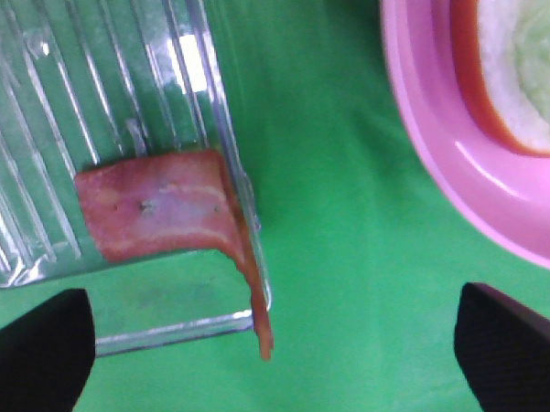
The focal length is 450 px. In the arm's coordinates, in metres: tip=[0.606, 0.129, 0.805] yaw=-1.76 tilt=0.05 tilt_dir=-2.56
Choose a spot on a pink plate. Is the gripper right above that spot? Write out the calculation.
Pink plate: at (512, 195)
Where the gripper would land: (265, 203)
Error right in the image ~ 0.095 m
Error up in the image ~ 0.011 m
Image right, in the arm's axes = (cos(yaw), sin(yaw)) = (cos(-1.76), sin(-1.76)) = (-0.188, -0.982)
Image up, in the arm's axes = (-sin(yaw), cos(yaw)) = (0.982, -0.188)
Move = error right * image right + error up * image up = 0.095 * (-0.188, -0.982) + 0.011 * (0.982, -0.188) = (-0.007, -0.095) m
Goal = tip + move = (0.606, 0.129) + (-0.007, -0.095) = (0.599, 0.034) m
Distance to move = sqrt((-0.007)**2 + (-0.095)**2) = 0.095 m
Lined up (within 0.02 m)? 0.095 >= 0.02, so no
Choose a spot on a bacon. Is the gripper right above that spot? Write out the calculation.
Bacon: at (171, 201)
Where the gripper would land: (265, 203)
Error right in the image ~ -0.038 m
Error up in the image ~ 0.003 m
Image right, in the arm's axes = (cos(yaw), sin(yaw)) = (cos(-1.76), sin(-1.76)) = (-0.188, -0.982)
Image up, in the arm's axes = (-sin(yaw), cos(yaw)) = (0.982, -0.188)
Move = error right * image right + error up * image up = -0.038 * (-0.188, -0.982) + 0.003 * (0.982, -0.188) = (0.010, 0.037) m
Goal = tip + move = (0.606, 0.129) + (0.010, 0.037) = (0.616, 0.166) m
Distance to move = sqrt(0.010**2 + 0.037**2) = 0.038 m
Lined up (within 0.02 m)? 0.038 >= 0.02, so no
